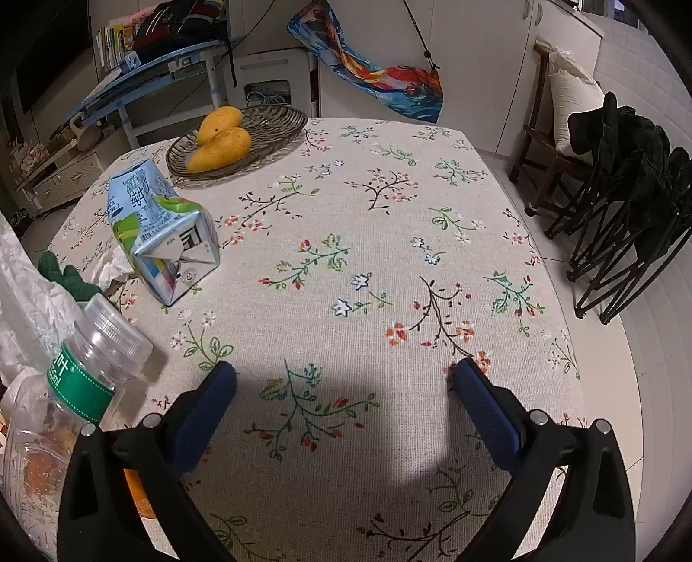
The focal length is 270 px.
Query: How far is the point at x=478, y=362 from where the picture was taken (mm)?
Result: 109
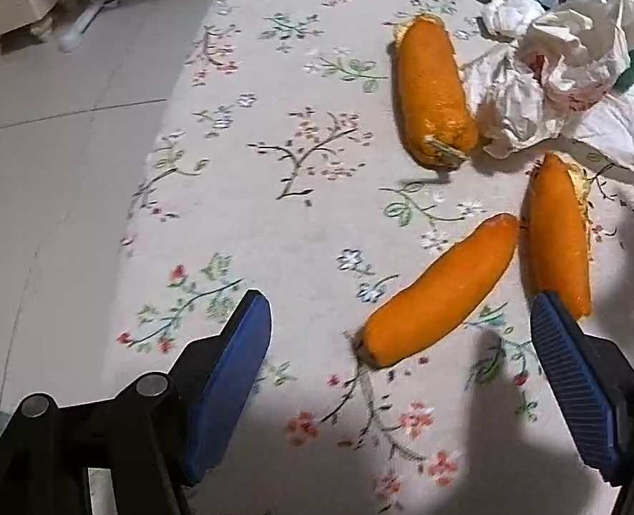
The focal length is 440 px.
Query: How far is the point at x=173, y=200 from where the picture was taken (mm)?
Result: 181
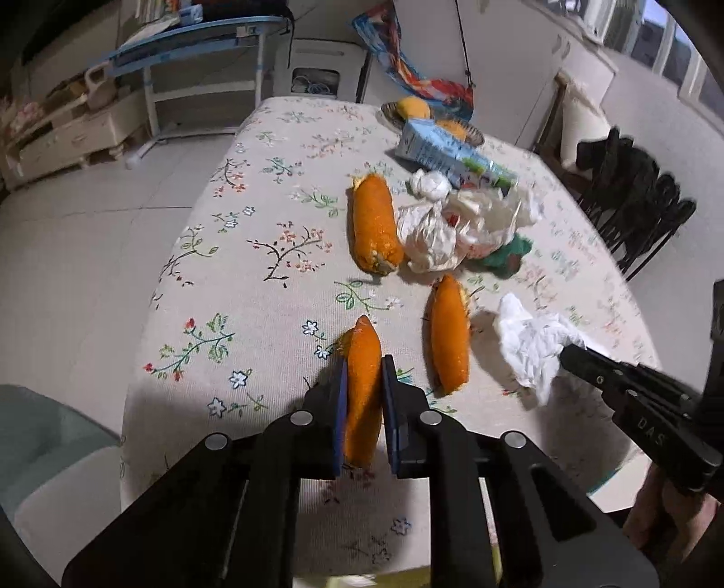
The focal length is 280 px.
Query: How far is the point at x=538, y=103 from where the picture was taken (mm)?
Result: 870
